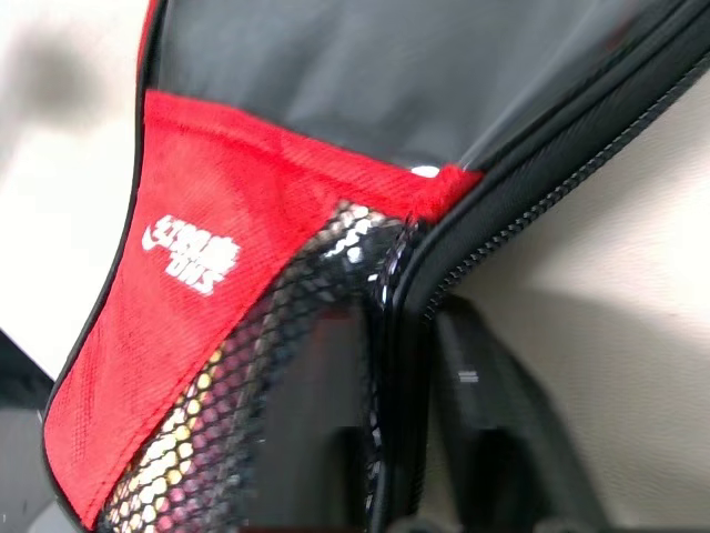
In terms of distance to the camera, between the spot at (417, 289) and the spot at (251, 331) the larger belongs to the spot at (251, 331).
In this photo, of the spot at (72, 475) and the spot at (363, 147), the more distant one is the spot at (72, 475).
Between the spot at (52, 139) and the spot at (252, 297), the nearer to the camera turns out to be the spot at (252, 297).
